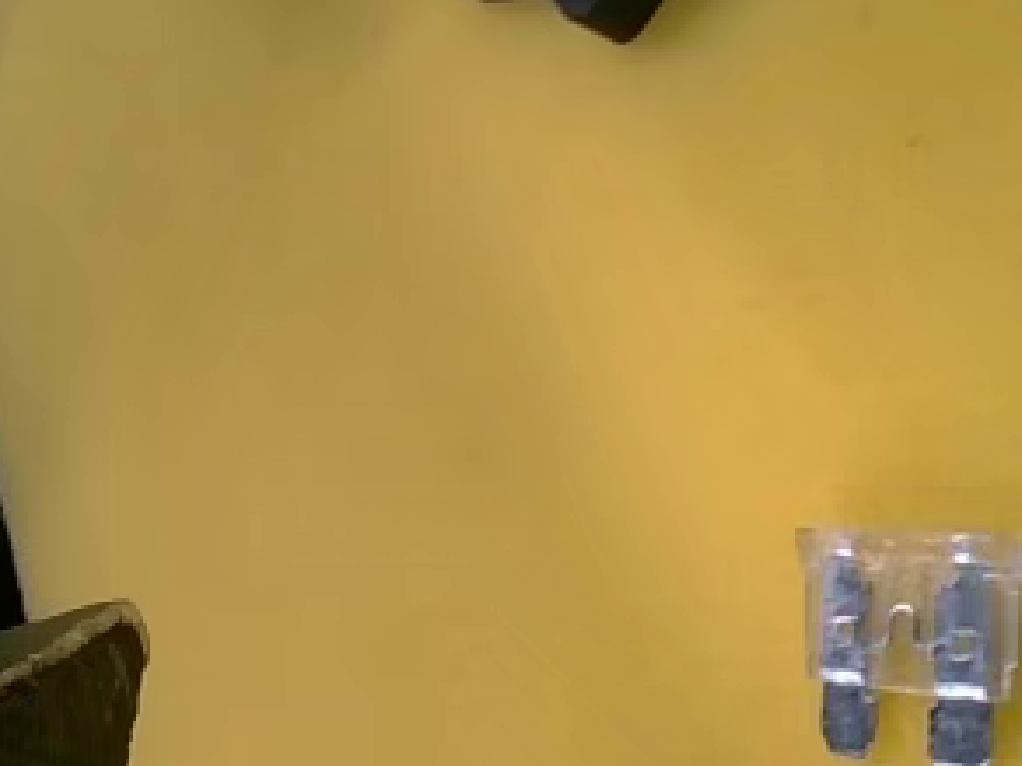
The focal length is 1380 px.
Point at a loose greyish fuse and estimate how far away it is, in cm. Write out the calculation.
Location: (908, 638)
Endpoints: (808, 648), (1018, 657)
Size in pixels = √((1018 − 808)² + (657 − 648)²) = 210 px
True size ≈ 1.6 cm
Distance from the camera = focal length × true size ÷ size in pixels = 1380 × 1.6 ÷ 210 = 10.5 cm
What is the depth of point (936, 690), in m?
0.10
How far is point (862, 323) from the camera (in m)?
0.11
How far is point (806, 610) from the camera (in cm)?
11.3
